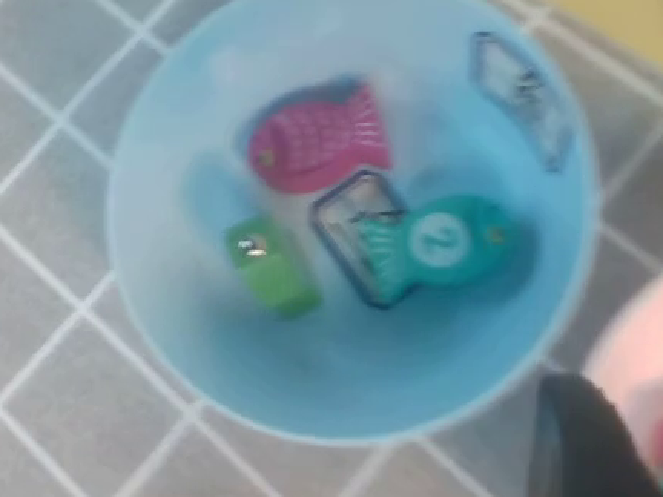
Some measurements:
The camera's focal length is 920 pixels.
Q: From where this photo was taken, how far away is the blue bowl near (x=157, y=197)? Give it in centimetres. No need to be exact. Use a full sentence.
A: The depth of the blue bowl near (x=157, y=197) is 26 cm.
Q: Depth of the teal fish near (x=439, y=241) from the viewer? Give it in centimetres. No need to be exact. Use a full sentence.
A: Looking through the camera, the teal fish near (x=439, y=241) is about 25 cm away.
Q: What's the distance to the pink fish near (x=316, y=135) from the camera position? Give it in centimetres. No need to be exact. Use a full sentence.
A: Looking through the camera, the pink fish near (x=316, y=135) is about 27 cm away.
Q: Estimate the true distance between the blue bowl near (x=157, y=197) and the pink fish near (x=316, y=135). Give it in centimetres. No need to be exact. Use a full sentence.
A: From the blue bowl near (x=157, y=197) to the pink fish near (x=316, y=135) it is 5 cm.
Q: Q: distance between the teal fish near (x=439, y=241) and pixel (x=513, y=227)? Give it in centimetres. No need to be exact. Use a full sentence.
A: As the crow flies, the teal fish near (x=439, y=241) to pixel (x=513, y=227) is 2 cm.
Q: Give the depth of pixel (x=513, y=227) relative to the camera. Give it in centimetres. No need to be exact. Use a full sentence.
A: Looking through the camera, pixel (x=513, y=227) is about 25 cm away.
